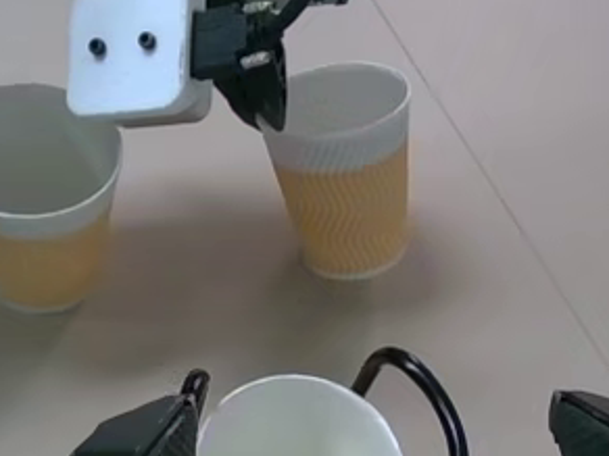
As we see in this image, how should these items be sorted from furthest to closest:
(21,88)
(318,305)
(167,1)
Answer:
(318,305), (21,88), (167,1)

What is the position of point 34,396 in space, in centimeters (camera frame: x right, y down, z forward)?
(-11.9, 7.4, 35.3)

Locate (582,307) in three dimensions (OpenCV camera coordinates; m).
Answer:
(0.152, 0.044, 0.447)

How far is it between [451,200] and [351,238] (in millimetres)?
97

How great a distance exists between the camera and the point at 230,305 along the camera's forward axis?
0.40m

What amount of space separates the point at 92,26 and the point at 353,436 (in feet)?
0.54

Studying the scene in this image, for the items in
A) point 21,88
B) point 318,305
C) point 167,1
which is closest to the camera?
point 167,1

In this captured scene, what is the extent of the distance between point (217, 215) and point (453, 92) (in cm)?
18.4

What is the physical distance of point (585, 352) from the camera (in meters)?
0.43

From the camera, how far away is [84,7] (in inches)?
10.82

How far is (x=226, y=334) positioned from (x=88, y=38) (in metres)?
0.17

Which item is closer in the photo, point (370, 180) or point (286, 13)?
point (286, 13)

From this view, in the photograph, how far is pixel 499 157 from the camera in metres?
0.50

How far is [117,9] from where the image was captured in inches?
10.65

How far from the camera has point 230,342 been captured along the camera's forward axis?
15.33 inches

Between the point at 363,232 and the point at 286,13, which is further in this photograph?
the point at 363,232

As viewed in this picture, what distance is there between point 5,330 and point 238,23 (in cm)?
19.1

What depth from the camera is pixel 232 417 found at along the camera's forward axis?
0.28 metres

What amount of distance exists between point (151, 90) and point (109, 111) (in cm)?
1.6

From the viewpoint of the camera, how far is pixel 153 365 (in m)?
0.37

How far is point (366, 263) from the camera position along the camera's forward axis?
0.41m

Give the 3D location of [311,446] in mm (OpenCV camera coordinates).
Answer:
(3, 83, 303)
